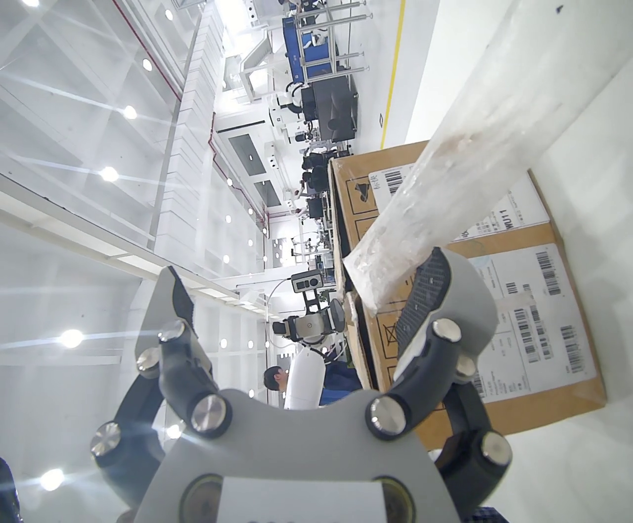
Q: How far is pixel (x=350, y=183) located from pixel (x=289, y=258)?
(1) 2383.5 centimeters
(2) 665.2 centimeters
(3) 1259.2 centimeters
A: 2
Q: Which object has the greater depth, pixel (x=78, y=37) or pixel (x=289, y=258)?
(1) pixel (x=78, y=37)
(2) pixel (x=289, y=258)
A: 2
Q: Pixel (x=350, y=183) or pixel (x=87, y=70): which one is farther away from the camera?
(1) pixel (x=350, y=183)
(2) pixel (x=87, y=70)
A: 2
Q: If you measured from the camera, would pixel (x=489, y=252) or pixel (x=438, y=26) be closer?
(1) pixel (x=489, y=252)
(2) pixel (x=438, y=26)
A: 1
